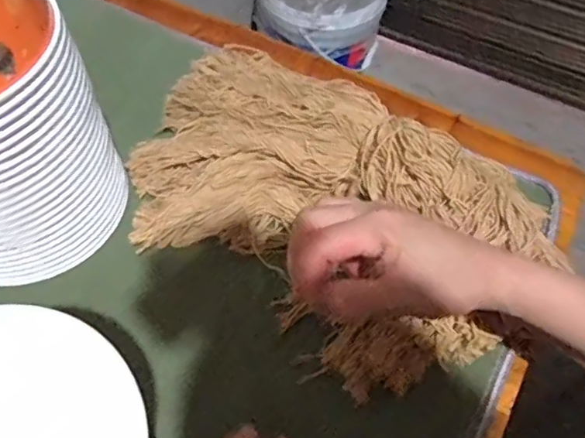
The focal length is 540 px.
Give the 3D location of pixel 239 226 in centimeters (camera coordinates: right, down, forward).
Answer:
(-4.6, 0.6, 47.0)

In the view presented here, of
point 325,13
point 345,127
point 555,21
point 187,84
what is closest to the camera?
point 345,127

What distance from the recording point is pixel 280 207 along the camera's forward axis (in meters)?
0.47

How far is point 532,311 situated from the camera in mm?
317

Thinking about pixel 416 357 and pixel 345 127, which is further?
pixel 345 127

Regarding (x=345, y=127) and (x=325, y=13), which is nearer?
(x=345, y=127)

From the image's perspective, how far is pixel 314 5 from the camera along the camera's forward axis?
3.912 feet

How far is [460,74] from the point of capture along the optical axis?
1.58 m

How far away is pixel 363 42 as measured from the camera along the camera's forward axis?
132.7 centimetres

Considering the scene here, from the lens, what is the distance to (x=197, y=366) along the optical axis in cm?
41.6

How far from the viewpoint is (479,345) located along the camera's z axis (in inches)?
16.27

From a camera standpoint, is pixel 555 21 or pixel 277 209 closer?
pixel 277 209

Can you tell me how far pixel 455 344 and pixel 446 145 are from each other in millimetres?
159

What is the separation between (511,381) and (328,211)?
0.21 metres

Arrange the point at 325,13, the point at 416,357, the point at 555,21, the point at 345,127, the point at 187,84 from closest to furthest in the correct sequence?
the point at 416,357
the point at 345,127
the point at 187,84
the point at 325,13
the point at 555,21

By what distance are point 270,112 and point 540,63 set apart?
130.1 cm

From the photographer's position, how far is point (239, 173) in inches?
18.26

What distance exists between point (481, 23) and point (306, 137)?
1259 mm

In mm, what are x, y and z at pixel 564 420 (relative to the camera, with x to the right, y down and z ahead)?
(333, 247, 664)

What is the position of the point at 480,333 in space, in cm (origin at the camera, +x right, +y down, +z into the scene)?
(14.2, 8.7, 41.2)

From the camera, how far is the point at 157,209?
0.46 m

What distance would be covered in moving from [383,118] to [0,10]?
0.942 feet

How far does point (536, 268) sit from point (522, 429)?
449mm
